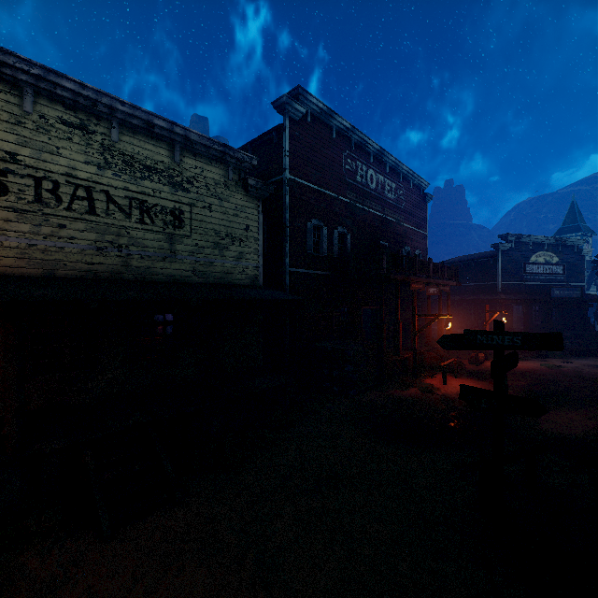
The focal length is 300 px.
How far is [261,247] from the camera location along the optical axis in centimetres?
1156

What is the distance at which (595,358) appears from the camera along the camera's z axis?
61.9 feet

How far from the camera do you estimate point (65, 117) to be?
284 inches

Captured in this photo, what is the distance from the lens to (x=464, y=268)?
2698cm

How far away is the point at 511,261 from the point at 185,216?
1003 inches

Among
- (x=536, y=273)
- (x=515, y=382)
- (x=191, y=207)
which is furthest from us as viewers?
(x=536, y=273)

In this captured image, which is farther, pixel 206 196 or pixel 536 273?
pixel 536 273

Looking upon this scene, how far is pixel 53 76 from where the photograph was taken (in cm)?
680

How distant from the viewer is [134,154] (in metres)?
8.31

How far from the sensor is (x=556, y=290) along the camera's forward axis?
899 inches

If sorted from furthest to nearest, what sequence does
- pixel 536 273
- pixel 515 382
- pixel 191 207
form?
pixel 536 273, pixel 515 382, pixel 191 207

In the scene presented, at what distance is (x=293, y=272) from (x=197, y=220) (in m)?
4.77

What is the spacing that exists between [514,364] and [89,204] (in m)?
9.90

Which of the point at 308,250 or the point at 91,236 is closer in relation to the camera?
the point at 91,236

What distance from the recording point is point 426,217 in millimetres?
24219

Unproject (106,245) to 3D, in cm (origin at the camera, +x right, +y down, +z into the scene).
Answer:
(-503, -141, 784)

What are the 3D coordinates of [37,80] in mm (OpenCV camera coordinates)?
(-5838, -4877, 6684)

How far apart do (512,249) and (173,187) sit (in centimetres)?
2596

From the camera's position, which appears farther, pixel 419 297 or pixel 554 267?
pixel 554 267

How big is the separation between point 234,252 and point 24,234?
558cm

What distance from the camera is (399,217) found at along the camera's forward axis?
2066 centimetres

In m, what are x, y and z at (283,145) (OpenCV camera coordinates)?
(-0.66, -6.57, 12.79)

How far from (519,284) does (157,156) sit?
89.3 ft
